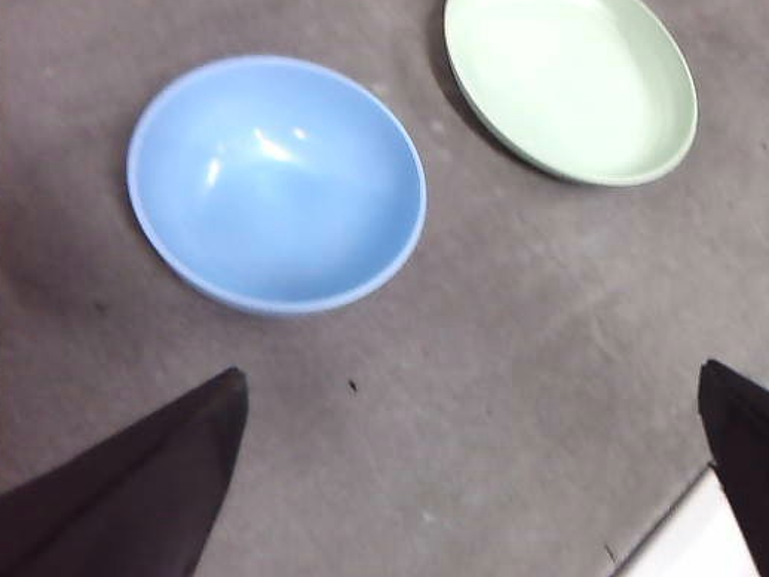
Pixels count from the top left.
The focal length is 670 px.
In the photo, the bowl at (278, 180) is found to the left of the gripper.
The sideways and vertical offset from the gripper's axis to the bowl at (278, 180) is 10.9 cm left and 3.7 cm down.
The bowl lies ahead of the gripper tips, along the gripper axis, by 24.8 cm.
